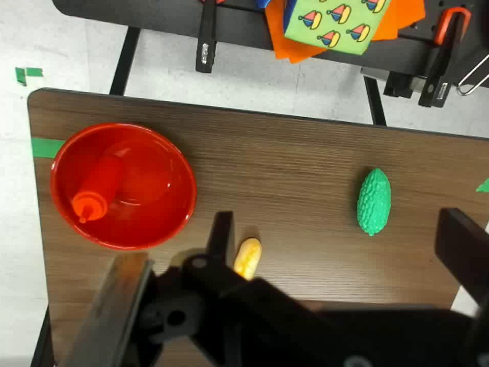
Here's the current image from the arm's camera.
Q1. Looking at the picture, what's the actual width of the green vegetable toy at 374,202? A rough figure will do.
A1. Around 0.05 m

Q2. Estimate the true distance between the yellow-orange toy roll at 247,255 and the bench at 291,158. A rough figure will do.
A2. Around 0.15 m

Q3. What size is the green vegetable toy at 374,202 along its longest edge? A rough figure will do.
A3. Around 0.09 m

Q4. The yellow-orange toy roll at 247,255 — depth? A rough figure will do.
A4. Around 0.52 m

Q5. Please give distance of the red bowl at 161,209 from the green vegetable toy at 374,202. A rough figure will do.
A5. Around 0.28 m

